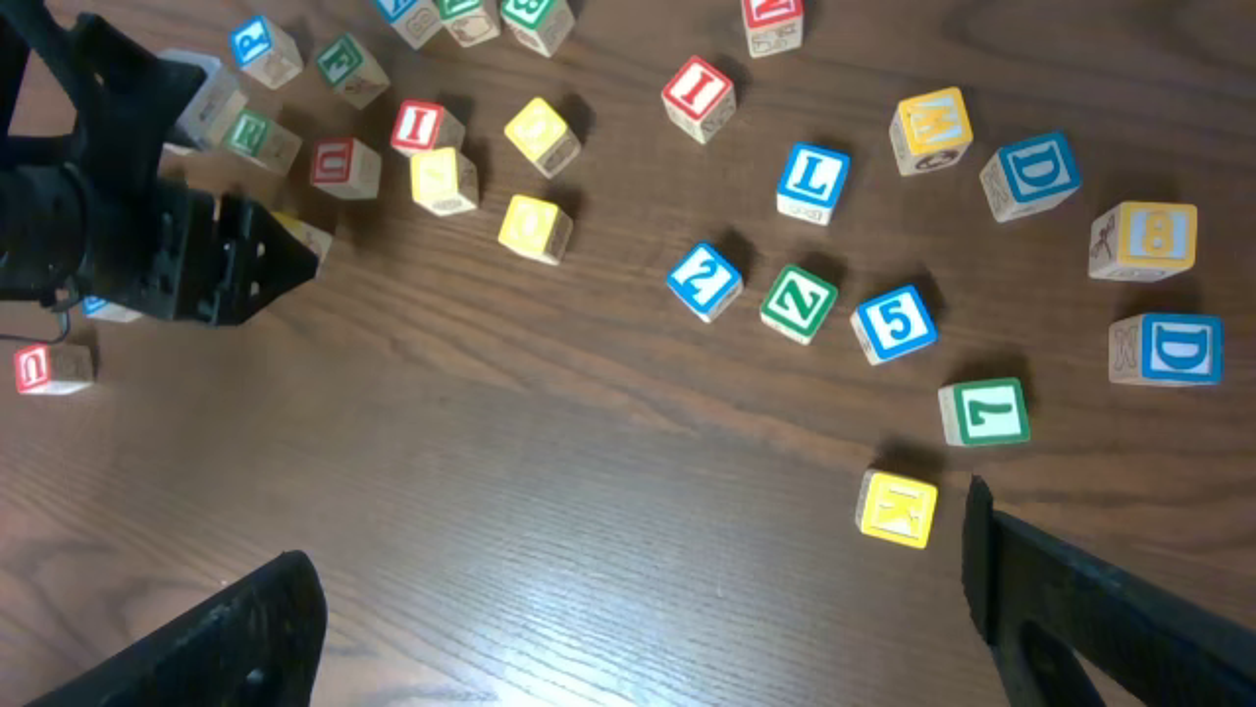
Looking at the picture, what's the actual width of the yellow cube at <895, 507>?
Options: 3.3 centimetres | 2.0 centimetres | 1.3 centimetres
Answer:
3.3 centimetres
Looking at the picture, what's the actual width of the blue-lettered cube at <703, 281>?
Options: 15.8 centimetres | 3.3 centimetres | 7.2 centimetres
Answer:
3.3 centimetres
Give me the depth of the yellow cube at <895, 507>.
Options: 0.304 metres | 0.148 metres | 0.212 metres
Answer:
0.304 metres
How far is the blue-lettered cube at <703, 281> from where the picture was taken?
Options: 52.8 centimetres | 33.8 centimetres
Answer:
33.8 centimetres
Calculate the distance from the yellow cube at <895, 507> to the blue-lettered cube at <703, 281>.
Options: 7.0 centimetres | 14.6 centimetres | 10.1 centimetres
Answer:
14.6 centimetres
